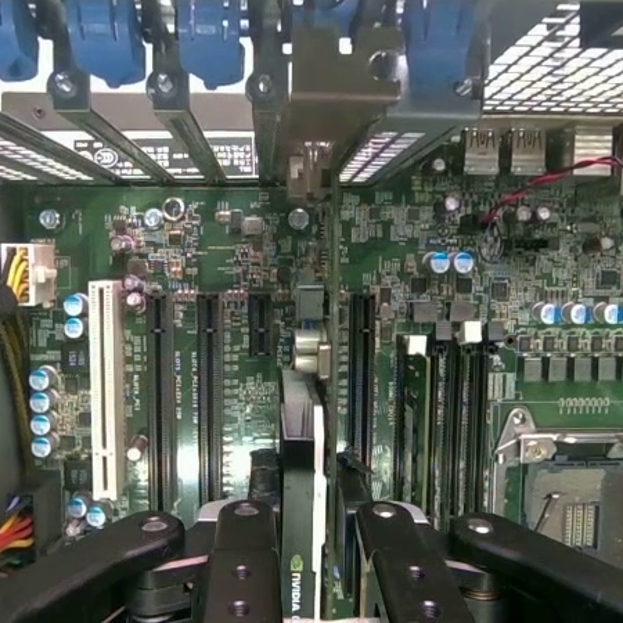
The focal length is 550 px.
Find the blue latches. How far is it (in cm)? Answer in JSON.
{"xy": [100, 36], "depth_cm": 9.6}
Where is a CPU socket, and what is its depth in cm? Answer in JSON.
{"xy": [579, 478], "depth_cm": 22.9}
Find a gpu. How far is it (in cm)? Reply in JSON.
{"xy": [305, 443], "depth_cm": 13.2}
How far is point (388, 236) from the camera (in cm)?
22.3
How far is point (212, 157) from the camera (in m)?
0.168
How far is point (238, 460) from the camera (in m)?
0.226
